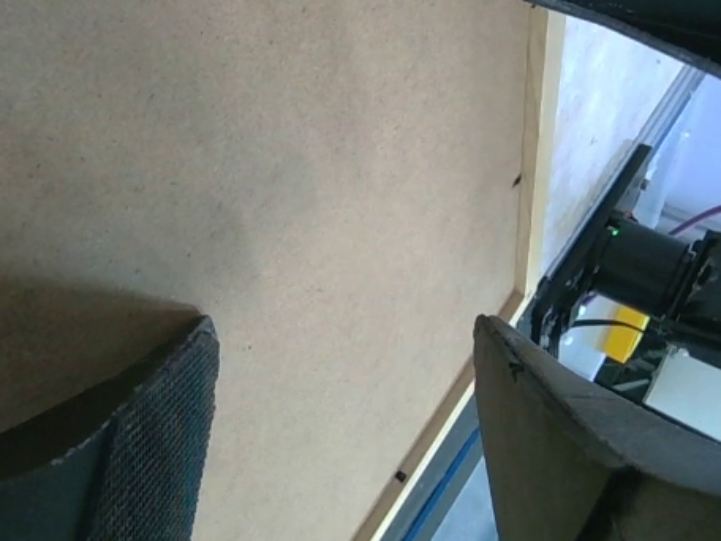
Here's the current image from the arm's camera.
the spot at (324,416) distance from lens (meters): 0.233
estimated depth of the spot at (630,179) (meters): 0.536
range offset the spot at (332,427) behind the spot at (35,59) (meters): 0.150
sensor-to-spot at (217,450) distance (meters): 0.182
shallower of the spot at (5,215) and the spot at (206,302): spot at (5,215)
